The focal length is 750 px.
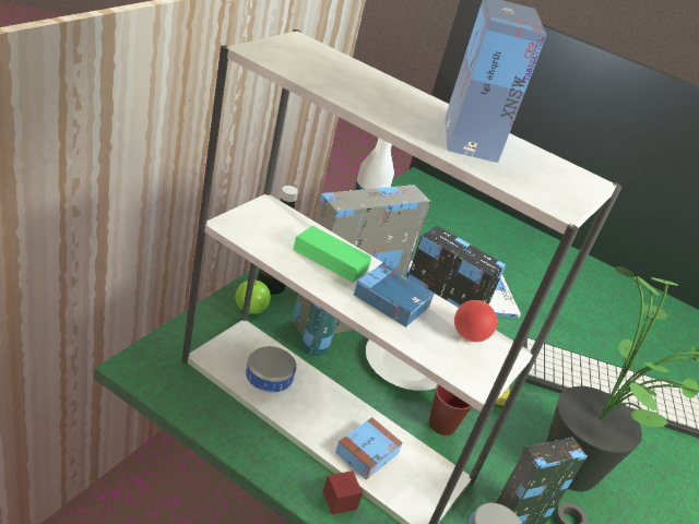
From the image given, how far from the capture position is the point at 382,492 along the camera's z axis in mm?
1158

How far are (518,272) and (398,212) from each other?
563mm

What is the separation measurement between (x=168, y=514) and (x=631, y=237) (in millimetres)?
1397

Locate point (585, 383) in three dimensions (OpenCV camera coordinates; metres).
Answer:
(0.467, 0.241, 1.474)

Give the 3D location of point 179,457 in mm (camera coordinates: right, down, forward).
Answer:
(-488, 563, 2142)

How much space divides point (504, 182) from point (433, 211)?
3.568 ft

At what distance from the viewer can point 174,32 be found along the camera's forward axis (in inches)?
56.61

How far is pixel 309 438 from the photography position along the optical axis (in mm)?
1213

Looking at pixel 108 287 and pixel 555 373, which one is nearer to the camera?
pixel 555 373

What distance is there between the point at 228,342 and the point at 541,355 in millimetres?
631

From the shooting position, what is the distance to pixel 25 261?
4.586ft

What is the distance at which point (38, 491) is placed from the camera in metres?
1.812

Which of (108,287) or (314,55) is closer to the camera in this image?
(314,55)

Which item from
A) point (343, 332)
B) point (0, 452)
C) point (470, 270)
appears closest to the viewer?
point (470, 270)

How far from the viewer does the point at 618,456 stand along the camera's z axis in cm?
118.9

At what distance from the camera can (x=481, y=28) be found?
2.722ft

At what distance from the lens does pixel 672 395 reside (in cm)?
150.7
